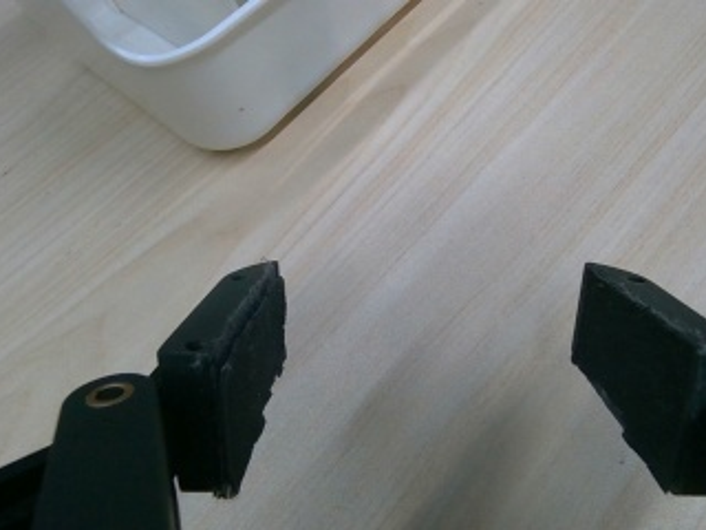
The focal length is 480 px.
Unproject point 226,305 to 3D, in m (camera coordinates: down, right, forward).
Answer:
(0.007, -0.021, 0.081)

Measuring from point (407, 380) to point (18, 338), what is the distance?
0.131 m

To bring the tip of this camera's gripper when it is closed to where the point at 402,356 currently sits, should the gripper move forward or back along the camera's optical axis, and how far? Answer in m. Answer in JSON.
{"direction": "forward", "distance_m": 0.023}

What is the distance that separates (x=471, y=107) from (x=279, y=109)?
0.223 ft

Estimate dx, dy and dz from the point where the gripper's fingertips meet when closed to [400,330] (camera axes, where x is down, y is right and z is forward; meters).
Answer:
(0.011, -0.004, 0.027)

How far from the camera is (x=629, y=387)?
0.257ft

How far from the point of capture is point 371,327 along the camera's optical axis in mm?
142

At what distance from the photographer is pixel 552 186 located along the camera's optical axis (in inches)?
5.85

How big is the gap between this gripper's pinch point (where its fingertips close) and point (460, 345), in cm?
2.9

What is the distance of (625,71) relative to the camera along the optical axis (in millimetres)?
161

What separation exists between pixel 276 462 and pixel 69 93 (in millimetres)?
189

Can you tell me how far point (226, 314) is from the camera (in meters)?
0.078

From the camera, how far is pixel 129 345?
0.516 feet

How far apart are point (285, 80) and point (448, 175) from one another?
6.4 cm

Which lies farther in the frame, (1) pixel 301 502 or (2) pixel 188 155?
(2) pixel 188 155

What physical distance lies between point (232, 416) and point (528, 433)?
82 mm

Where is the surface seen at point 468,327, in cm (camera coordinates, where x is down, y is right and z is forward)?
(1.8, 3.3, 13.5)

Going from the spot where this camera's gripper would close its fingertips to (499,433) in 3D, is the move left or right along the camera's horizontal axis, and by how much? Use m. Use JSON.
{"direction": "right", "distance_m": 0.020}

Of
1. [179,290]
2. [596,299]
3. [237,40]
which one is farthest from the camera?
[179,290]

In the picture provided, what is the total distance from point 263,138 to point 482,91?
8.3 centimetres

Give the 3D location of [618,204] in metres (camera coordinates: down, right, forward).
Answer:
(-0.019, 0.082, 0.141)

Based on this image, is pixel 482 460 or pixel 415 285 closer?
pixel 482 460

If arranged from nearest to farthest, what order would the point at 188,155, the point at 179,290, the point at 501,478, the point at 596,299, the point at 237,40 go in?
the point at 596,299
the point at 501,478
the point at 237,40
the point at 179,290
the point at 188,155

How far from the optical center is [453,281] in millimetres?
142

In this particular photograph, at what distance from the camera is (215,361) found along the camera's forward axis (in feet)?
0.223

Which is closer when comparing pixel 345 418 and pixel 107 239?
pixel 345 418

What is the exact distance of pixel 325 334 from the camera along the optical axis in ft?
0.472
